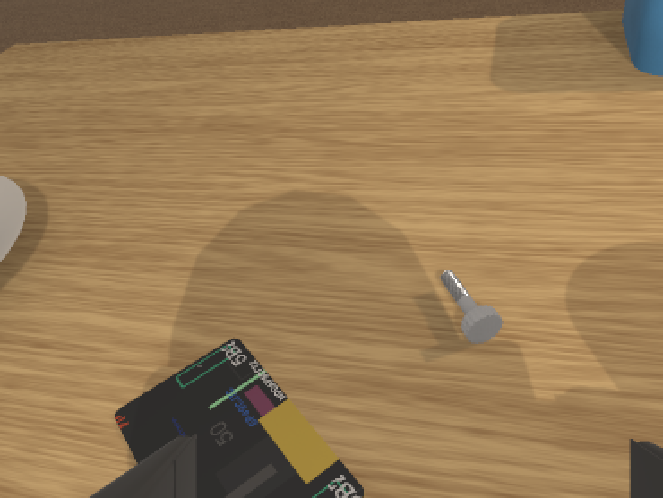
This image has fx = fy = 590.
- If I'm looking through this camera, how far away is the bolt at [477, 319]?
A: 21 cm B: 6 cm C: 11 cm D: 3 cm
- A
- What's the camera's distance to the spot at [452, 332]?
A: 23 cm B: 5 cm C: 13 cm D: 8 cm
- A
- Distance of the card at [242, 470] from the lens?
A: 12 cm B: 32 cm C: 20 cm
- C
